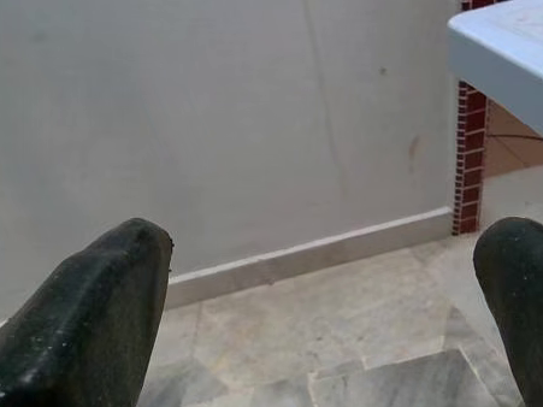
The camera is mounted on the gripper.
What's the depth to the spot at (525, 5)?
Around 43.1cm.
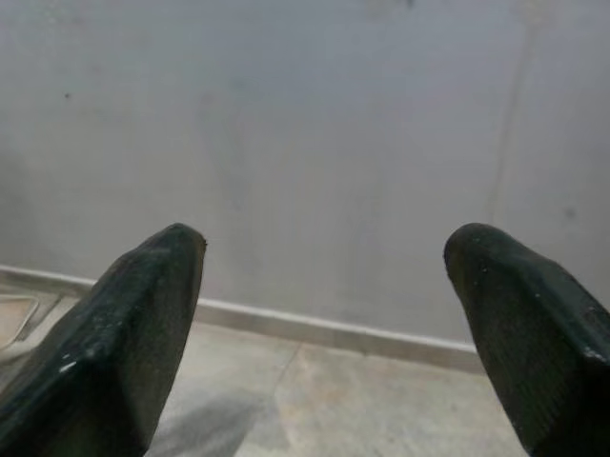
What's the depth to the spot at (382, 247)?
Around 81.5cm.
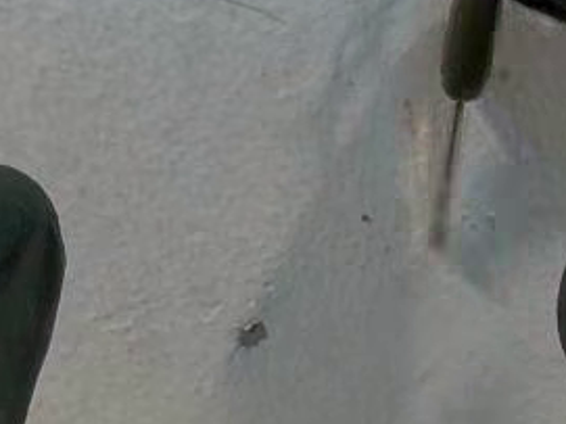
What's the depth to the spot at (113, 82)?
Around 18.4cm.
